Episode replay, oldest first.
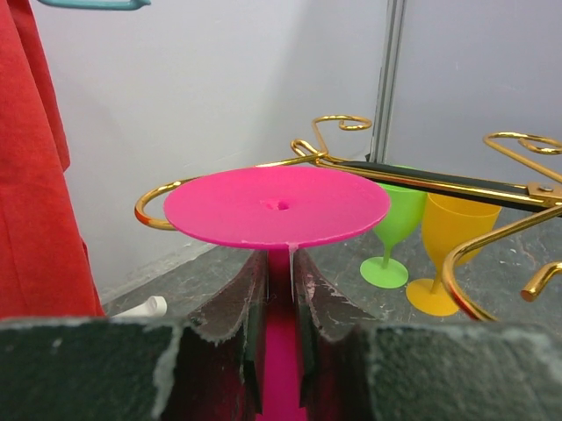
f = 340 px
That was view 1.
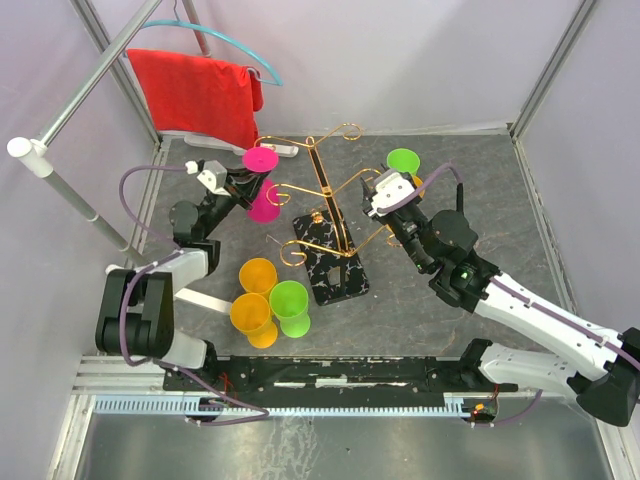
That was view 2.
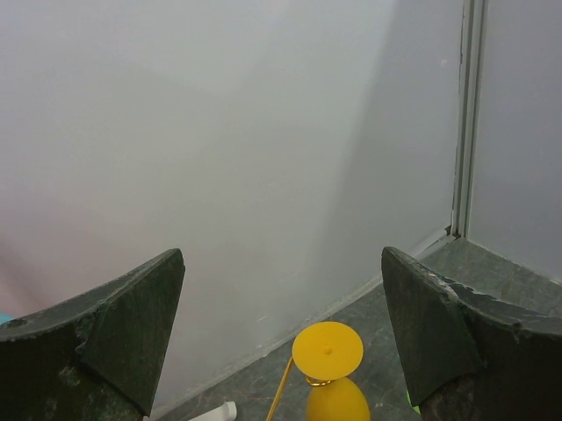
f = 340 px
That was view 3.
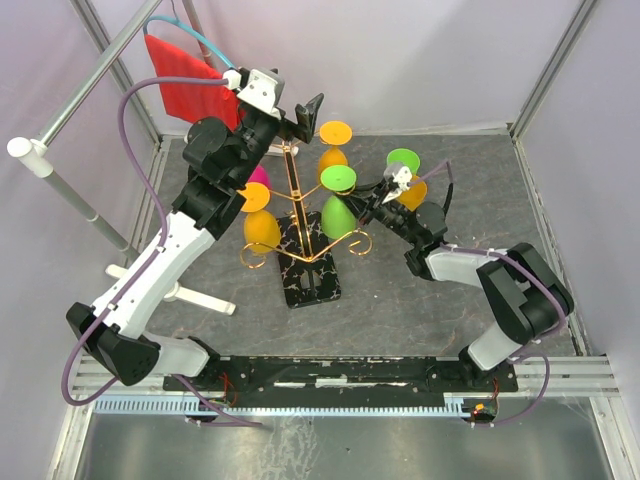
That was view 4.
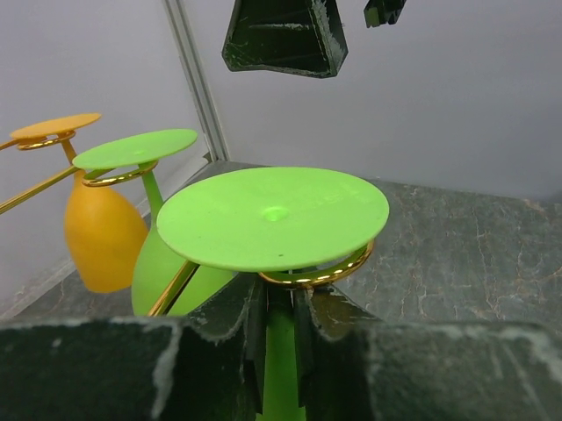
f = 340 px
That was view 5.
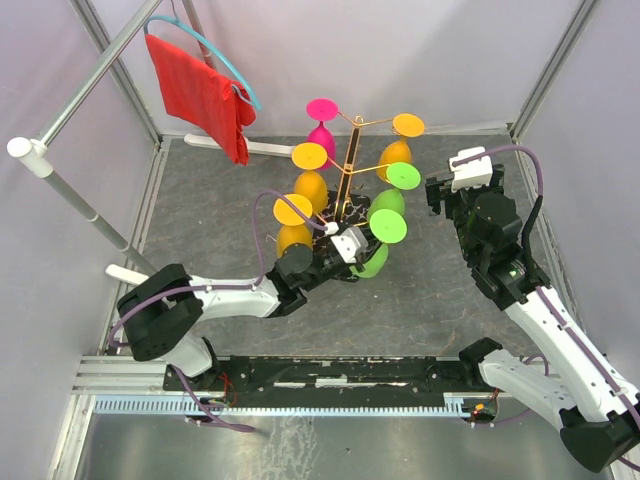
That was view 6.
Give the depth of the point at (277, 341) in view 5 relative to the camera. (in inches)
4.3 inches.
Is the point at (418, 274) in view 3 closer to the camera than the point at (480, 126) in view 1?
Yes.
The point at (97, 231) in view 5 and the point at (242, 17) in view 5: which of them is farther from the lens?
The point at (97, 231) in view 5.
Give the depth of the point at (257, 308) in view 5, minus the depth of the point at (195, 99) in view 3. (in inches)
-14.9 inches.
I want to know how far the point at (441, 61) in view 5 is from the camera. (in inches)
20.9 inches.
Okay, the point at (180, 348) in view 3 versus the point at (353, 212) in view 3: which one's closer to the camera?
The point at (180, 348) in view 3.
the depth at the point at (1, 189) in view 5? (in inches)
19.0 inches.
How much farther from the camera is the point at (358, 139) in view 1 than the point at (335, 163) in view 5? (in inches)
6.1 inches.
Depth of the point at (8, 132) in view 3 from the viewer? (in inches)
15.2 inches.
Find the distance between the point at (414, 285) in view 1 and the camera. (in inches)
20.3 inches.
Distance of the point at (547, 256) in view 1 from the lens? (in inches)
22.6 inches.
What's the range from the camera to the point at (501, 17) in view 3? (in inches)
25.4 inches.
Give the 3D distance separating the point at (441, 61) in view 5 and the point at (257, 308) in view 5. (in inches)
22.3 inches.
